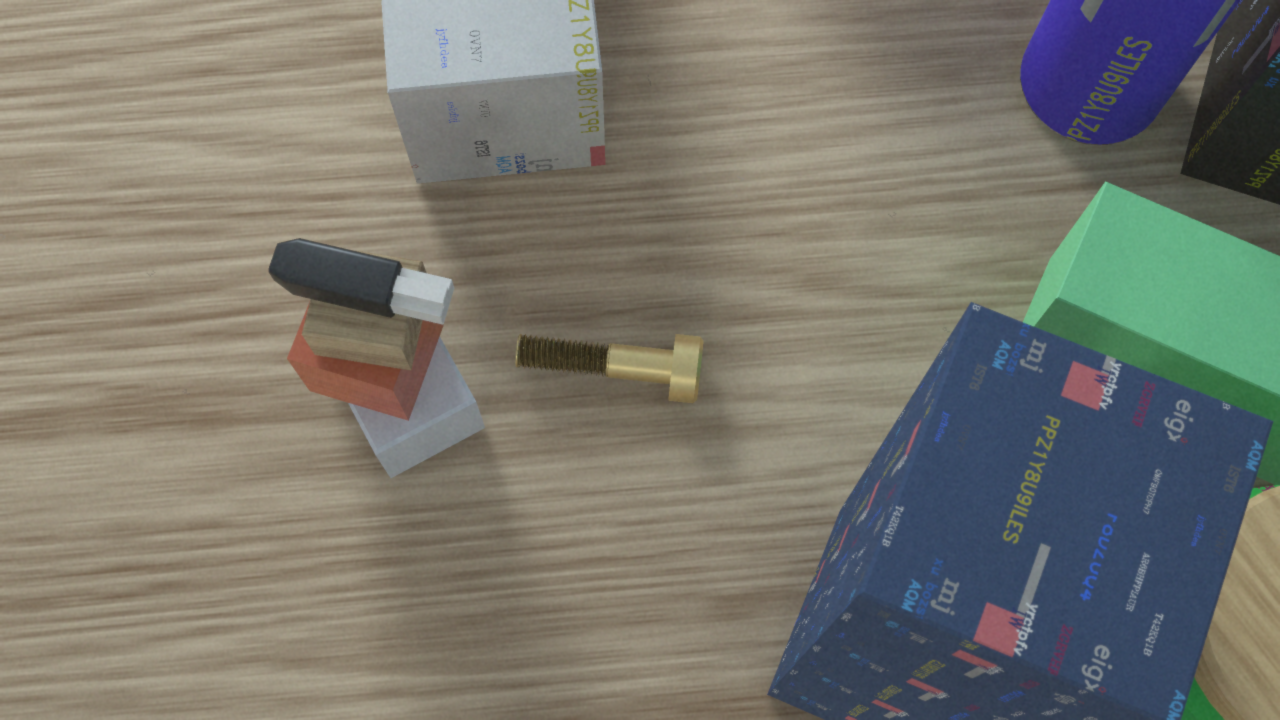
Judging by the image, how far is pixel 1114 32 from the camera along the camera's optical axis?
47.7cm

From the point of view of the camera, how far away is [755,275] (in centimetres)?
53.1

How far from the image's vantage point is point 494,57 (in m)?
0.478

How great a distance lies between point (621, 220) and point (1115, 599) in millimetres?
282

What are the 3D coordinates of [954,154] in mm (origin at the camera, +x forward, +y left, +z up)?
(546, -114, 75)

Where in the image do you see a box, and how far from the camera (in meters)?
(1027, 542), 0.294 meters

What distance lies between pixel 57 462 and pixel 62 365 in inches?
1.36

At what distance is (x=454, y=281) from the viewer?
529 millimetres

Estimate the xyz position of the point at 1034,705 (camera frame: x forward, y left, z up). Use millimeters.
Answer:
(320, -84, -74)

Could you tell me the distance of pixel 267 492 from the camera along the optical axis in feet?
1.659

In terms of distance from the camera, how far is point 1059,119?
1.758 ft

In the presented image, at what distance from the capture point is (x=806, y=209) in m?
0.539

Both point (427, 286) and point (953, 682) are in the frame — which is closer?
point (953, 682)

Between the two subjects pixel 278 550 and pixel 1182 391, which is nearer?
pixel 1182 391

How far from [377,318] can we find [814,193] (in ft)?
0.600

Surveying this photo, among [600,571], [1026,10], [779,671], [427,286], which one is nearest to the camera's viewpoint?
[427,286]

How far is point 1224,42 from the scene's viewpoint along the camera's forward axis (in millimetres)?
543

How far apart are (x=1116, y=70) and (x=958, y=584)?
26.3 cm

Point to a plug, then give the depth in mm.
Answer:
(359, 281), 420 mm
